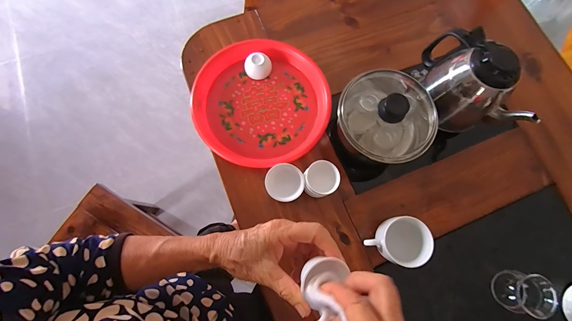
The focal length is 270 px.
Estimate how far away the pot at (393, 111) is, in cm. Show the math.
Opposite edges: (336, 119), (438, 119)
Physical size ~ 17.9 cm
Size in the image = 438 - 336 = 102 px
Depth = focal length * physical size / size in the image = 270 * 17.9 / 102 = 47.4 cm
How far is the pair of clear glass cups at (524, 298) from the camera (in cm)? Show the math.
Opposite edges: (490, 285), (558, 304)
Physical size ~ 11.6 cm
Size in the image = sqrt((558 - 490)**2 + (304 - 285)**2) = 71 px
Depth = focal length * physical size / size in the image = 270 * 11.6 / 71 = 44.1 cm
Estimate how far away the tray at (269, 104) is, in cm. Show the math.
Opposite edges: (189, 105), (331, 104)
Physical size ~ 27.5 cm
Size in the image = sqrt((331 - 189)**2 + (105 - 104)**2) = 142 px
Depth = focal length * physical size / size in the image = 270 * 27.5 / 142 = 52.3 cm
